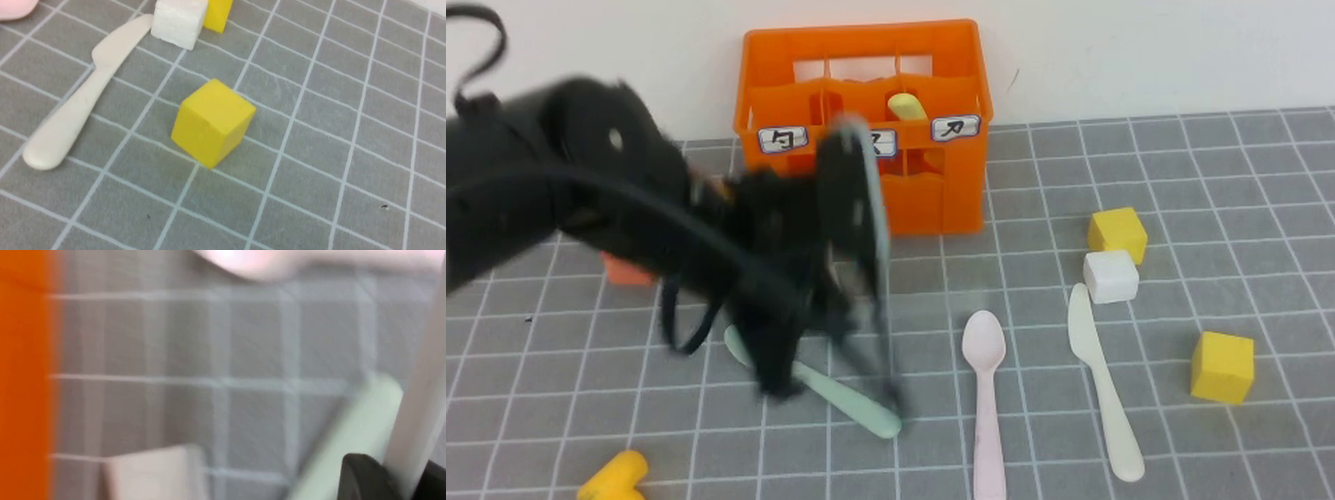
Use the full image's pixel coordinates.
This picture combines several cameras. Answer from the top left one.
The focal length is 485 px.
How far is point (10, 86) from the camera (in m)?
0.313
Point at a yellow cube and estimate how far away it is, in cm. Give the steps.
Pixel: (214, 125)
Endpoints: (189, 153), (233, 91)
Size in pixels = sqrt((233 - 189)^2 + (153 - 91)^2) = 76 px
Actual size ≈ 4.8 cm
Distance from the camera = focal length * actual size / size in pixels = 485 * 4.8 / 76 = 30.6 cm
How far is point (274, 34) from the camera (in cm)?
41.7
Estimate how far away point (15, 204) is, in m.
0.267
